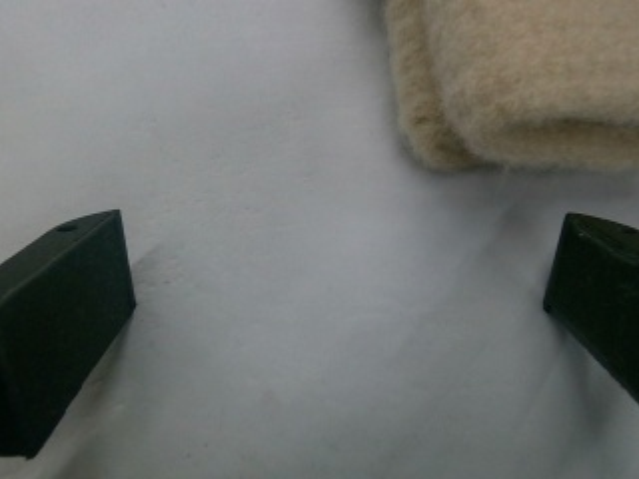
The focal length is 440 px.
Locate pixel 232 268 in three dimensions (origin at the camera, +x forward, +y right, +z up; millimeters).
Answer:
(100, -20, -7)

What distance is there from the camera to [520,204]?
0.11 metres

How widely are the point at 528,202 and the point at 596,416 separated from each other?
5.0 cm

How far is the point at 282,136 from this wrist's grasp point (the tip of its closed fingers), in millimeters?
34

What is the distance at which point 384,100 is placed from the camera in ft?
0.40

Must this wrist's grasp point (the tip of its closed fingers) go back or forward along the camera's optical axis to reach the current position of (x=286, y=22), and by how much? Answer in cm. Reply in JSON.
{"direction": "forward", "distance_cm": 2.1}

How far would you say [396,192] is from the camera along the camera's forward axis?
0.11m

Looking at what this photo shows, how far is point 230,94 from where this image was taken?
0.394 feet

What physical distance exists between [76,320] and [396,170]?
0.08 m

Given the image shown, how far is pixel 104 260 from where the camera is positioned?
0.08 meters

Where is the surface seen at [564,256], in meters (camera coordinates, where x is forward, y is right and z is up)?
(0.082, 0.046, -0.003)

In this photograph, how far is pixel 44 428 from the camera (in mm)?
63

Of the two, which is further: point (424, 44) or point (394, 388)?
point (424, 44)

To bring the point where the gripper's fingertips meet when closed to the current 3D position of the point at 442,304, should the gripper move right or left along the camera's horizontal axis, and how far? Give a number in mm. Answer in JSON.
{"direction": "right", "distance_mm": 20}

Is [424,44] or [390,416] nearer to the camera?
[390,416]

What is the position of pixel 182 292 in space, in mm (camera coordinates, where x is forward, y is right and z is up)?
(97, -31, -12)

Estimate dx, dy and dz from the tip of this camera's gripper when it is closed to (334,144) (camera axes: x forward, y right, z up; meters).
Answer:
(0.003, -0.004, 0.027)

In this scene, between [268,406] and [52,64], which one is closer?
[268,406]

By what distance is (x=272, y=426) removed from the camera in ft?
0.28

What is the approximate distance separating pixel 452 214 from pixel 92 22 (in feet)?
0.39

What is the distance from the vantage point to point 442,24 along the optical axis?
9.9 centimetres

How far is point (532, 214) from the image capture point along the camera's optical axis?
108 mm

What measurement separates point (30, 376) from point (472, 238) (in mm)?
92

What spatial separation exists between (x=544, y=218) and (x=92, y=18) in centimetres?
14.1
